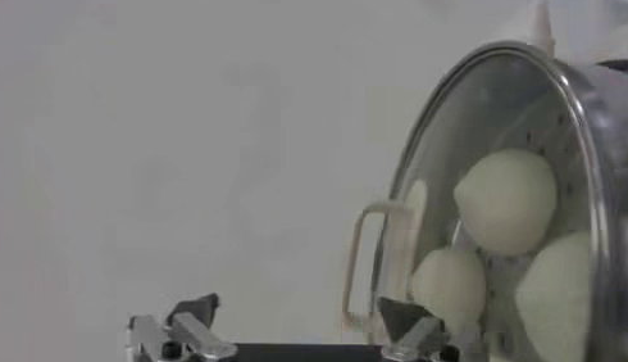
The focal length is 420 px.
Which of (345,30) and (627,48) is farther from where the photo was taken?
(345,30)

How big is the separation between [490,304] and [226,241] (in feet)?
1.15

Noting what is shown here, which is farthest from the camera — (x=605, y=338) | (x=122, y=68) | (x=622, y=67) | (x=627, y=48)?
(x=122, y=68)

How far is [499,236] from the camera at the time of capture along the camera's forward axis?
328 mm

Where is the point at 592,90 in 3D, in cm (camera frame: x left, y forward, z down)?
(-13.4, 21.5, -4.3)

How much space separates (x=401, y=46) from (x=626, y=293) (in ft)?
1.69

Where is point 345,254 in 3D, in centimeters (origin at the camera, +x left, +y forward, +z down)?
(-4.2, 59.0, 10.3)

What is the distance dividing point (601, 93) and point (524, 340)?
0.610 ft

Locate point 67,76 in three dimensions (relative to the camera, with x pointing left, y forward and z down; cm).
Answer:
(35.4, 58.2, -14.9)

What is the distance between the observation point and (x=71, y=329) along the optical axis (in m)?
0.55

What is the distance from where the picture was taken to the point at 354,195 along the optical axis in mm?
599

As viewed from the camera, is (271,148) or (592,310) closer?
(592,310)

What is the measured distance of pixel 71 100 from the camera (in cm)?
58.0

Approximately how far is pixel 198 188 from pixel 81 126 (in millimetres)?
189

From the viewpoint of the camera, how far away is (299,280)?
581 mm

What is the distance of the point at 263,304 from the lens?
574mm

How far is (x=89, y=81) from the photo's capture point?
585 mm

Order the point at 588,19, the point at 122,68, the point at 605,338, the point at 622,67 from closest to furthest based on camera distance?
the point at 605,338, the point at 622,67, the point at 588,19, the point at 122,68

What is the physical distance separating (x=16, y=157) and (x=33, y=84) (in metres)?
0.11

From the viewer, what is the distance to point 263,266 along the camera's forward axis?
1.901 feet

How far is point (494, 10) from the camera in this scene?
638 millimetres

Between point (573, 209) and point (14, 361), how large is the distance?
680 mm

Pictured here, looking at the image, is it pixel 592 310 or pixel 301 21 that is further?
pixel 301 21
